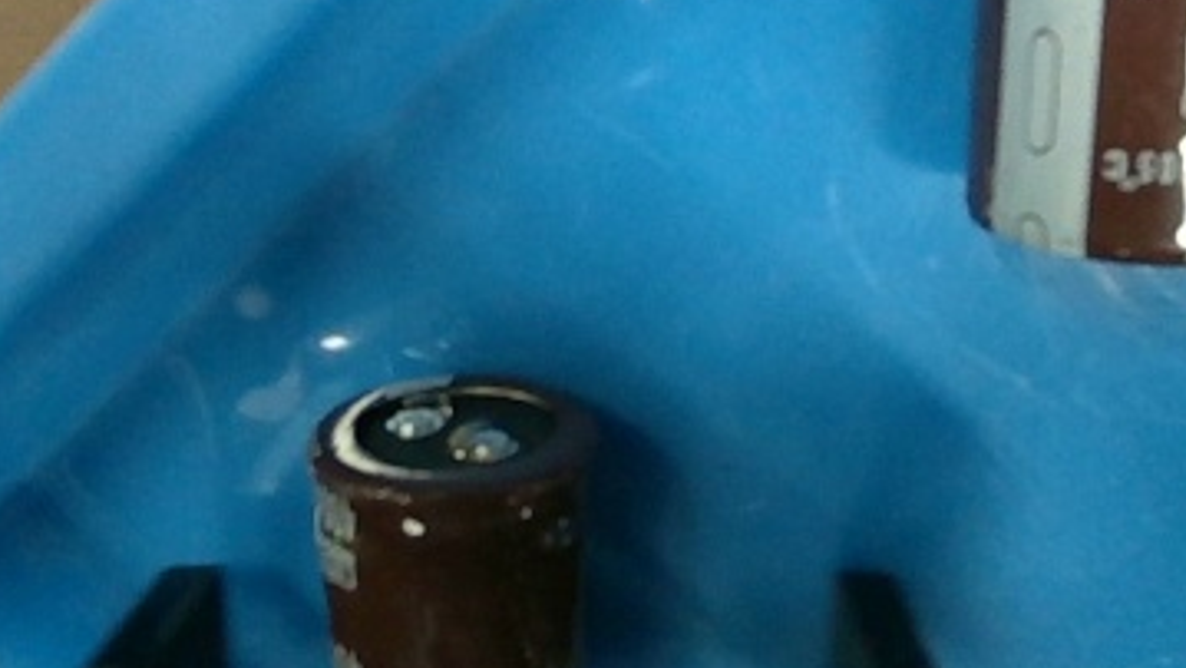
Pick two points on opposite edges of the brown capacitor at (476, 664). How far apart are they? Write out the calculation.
Physical span ≈ 2.4 cm
Edges: (335, 664), (579, 664)
Span in the image = 579 − 335 = 244 px
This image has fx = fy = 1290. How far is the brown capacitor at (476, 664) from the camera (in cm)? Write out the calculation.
Distance = focal length × physical span / span in the image = 1290 × 2.4 / 244 = 12.7 cm
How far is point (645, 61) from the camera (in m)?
0.14
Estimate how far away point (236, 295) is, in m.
0.15
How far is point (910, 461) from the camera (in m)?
0.14
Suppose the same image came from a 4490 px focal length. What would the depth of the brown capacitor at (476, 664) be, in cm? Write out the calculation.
Distance = focal length × physical span / span in the image = 4490 × 2.4 / 244 = 44.2 cm
